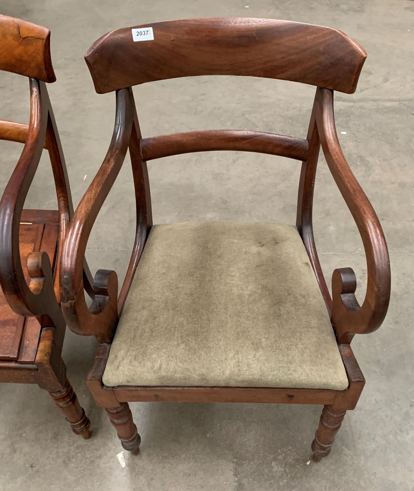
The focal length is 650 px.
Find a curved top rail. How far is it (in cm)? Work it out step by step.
Pixel: (226, 52)
Opposite edges: (87, 52), (364, 52)
Size in the image = 364 − 87 = 277 px
Real size ≈ 51.8 cm
Depth = focal length × real size / size in the image = 650 × 51.8 / 277 = 121.6 cm
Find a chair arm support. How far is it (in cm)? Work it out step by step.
Pixel: (369, 237)
Opposite edges: (328, 90), (369, 331)
Size in the image = √((369 − 328)² + (331 − 90)²) = 244 px
Real size ≈ 42.6 cm
Depth = focal length × real size / size in the image = 650 × 42.6 / 244 = 113.5 cm
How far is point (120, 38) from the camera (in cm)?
121.3
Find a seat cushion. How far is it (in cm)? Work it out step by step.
Pixel: (224, 312)
Opposite edges: (124, 308), (328, 316)
Size in the image = √((328 − 124)² + (316 − 308)²) = 204 px
Real size ≈ 39.1 cm
Depth = focal length × real size / size in the image = 650 × 39.1 / 204 = 124.6 cm
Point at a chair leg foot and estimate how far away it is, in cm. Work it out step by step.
Pixel: (72, 410)
Opposite edges: (61, 390), (87, 438)
Size in the image = √((87 − 61)² + (438 − 390)²) = 55 px
Real size ≈ 11.9 cm
Depth = focal length × real size / size in the image = 650 × 11.9 / 55 = 140.6 cm
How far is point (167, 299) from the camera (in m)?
1.283
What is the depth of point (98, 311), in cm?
117.9
